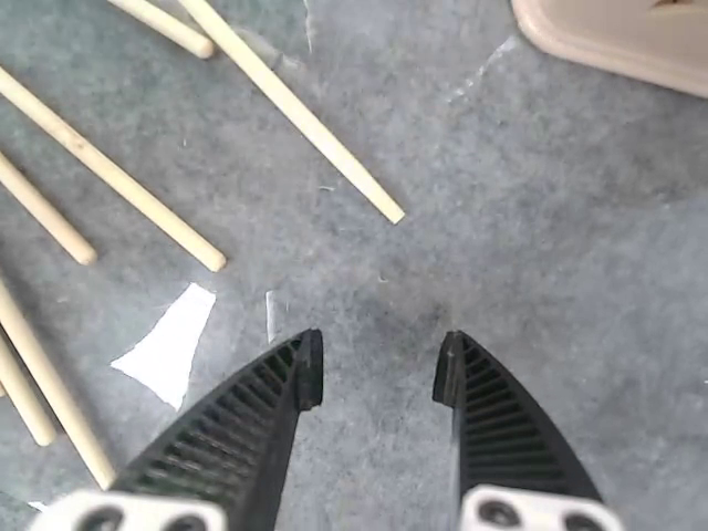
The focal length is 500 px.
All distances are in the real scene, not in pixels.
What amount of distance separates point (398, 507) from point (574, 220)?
103mm

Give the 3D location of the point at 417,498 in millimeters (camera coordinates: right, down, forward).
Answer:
(22, 75, 158)

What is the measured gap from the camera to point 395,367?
0.154 m

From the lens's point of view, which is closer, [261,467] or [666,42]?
[261,467]

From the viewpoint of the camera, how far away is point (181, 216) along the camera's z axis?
15.1cm

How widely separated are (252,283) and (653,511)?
0.142m

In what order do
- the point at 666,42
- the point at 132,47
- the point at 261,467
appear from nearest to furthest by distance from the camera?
1. the point at 261,467
2. the point at 666,42
3. the point at 132,47

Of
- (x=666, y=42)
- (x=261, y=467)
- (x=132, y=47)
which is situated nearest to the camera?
(x=261, y=467)

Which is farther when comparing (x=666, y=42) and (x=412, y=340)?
(x=412, y=340)

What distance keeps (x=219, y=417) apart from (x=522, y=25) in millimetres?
126

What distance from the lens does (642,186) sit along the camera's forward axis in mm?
143

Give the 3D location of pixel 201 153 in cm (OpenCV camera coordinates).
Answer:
(-4.3, -3.1, 14.9)

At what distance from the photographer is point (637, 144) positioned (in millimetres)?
142

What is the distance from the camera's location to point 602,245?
0.478 feet

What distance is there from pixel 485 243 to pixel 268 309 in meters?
0.068

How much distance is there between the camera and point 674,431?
0.495 feet

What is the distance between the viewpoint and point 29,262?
6.11 inches

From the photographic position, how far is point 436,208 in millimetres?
147

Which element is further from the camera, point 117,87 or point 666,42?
point 117,87

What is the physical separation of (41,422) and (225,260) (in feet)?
0.256

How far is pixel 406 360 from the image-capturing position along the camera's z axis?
0.502ft

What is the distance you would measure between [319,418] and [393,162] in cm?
8.2

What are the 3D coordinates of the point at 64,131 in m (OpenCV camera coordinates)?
(-0.081, -0.037, 0.145)
